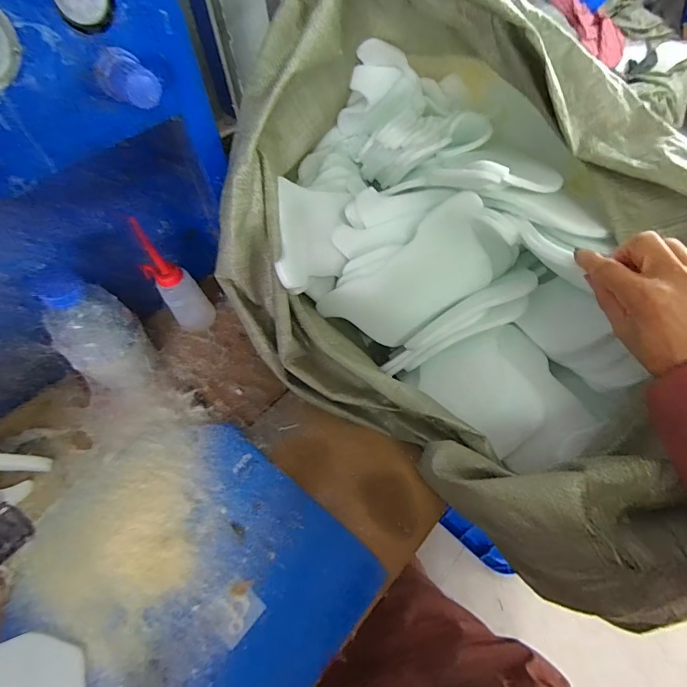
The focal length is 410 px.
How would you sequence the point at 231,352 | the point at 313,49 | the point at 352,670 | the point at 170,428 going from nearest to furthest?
the point at 313,49 → the point at 352,670 → the point at 170,428 → the point at 231,352

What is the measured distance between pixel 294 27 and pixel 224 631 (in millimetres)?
608

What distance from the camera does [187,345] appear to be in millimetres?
594

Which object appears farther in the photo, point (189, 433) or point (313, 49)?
point (189, 433)

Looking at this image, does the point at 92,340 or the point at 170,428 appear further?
the point at 170,428

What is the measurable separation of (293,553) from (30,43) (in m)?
0.482

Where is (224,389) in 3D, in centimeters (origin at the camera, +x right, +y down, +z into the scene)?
(-15.9, 6.1, 56.0)

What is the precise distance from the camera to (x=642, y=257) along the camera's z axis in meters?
0.333

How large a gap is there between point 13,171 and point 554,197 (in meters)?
0.518

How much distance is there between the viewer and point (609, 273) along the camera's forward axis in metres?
0.340

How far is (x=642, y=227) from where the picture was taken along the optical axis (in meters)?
0.420

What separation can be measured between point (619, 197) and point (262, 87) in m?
0.393

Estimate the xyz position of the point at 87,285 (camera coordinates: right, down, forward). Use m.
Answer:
(-0.283, -0.065, 0.465)

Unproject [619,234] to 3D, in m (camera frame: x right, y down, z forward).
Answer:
(0.295, -0.117, 0.431)

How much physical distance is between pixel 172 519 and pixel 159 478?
0.051 meters

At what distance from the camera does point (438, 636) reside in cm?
44.7

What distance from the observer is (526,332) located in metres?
0.523

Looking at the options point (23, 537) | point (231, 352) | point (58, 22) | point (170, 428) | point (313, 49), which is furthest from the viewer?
point (231, 352)

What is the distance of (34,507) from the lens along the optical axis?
1.601 feet

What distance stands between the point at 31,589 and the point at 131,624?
0.389 ft

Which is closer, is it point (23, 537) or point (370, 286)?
point (23, 537)

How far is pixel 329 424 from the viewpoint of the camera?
0.518 m

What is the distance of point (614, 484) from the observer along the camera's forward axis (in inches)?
13.48
